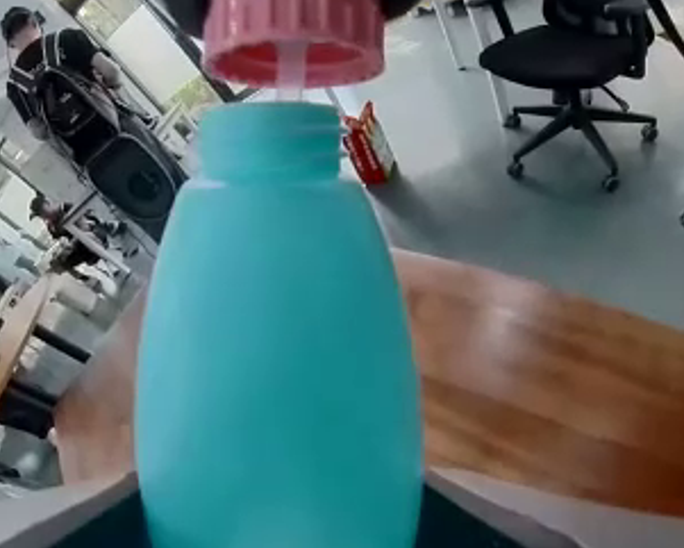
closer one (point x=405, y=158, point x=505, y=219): Point x=505, y=219
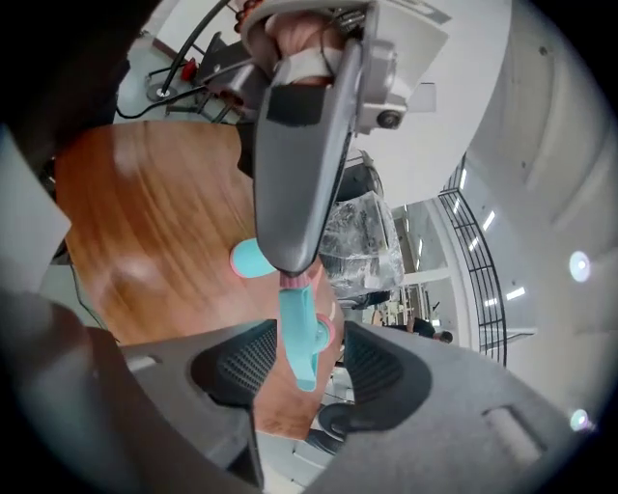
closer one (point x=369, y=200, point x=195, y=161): Point x=195, y=161
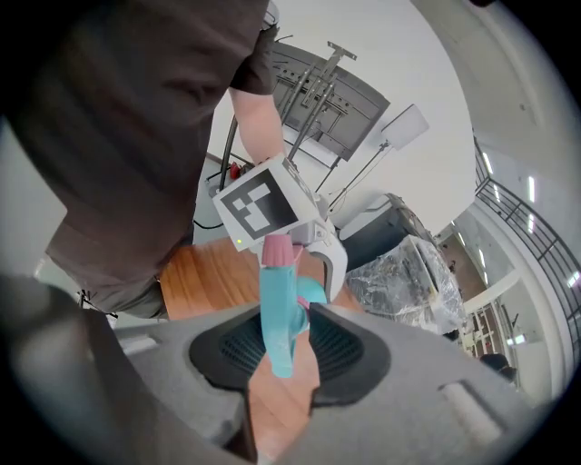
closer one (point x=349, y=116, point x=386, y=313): Point x=386, y=313
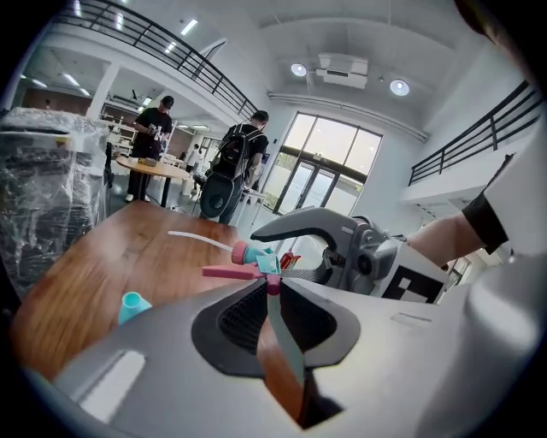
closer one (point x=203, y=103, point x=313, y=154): Point x=203, y=103
